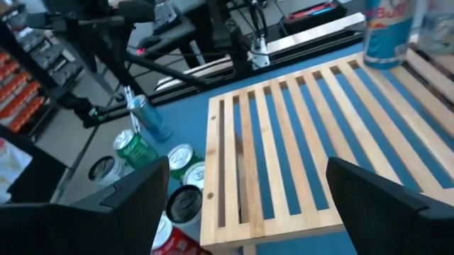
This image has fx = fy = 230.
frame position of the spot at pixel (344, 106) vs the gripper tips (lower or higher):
higher
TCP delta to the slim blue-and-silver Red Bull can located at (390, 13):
right 176 millimetres, then up 89 millimetres, then forward 197 millimetres
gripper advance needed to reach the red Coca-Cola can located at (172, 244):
139 millimetres
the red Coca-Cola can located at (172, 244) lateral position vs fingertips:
left 88 millimetres
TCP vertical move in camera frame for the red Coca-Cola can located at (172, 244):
down
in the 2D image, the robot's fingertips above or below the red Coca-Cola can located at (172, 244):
above
